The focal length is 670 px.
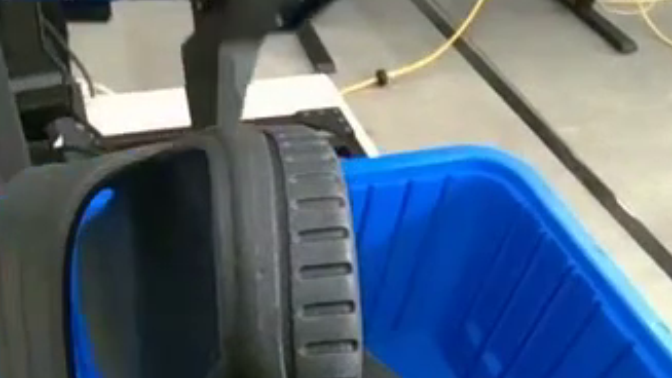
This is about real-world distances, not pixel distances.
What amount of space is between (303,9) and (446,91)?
2.508 metres

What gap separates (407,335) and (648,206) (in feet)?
6.503

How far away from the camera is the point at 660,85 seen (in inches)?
118.22

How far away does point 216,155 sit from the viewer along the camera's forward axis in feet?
0.323

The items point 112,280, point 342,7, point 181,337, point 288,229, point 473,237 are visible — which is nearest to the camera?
point 288,229

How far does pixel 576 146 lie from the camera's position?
2577mm

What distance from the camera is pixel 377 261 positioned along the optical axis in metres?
0.560

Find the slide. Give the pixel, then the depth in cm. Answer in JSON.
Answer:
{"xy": [179, 298], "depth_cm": 11.6}

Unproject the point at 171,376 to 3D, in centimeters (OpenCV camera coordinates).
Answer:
(-3.2, 3.6, 12.3)

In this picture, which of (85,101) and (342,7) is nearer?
(85,101)

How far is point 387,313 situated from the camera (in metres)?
0.613

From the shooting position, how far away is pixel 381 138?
2.433 metres

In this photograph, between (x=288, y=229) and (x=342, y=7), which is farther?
(x=342, y=7)

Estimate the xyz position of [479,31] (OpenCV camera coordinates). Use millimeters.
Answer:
(615, -685, 3168)

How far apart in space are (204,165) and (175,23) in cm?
292.1

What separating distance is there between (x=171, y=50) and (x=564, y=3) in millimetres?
1947

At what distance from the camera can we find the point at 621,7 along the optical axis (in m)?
3.532

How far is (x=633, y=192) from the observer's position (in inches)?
95.30
